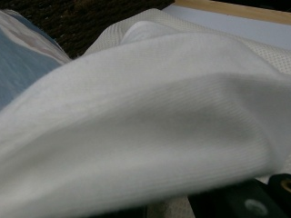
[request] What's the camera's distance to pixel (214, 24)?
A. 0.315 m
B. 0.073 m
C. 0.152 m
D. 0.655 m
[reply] A
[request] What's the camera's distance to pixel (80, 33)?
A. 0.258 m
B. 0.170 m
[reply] A
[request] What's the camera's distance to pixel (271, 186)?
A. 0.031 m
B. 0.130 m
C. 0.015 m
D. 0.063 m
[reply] D
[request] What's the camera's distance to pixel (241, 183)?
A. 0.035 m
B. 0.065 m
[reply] B
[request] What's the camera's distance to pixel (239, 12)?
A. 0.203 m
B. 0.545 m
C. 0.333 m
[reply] C
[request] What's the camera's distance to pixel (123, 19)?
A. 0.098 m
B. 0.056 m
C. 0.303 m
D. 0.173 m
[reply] C
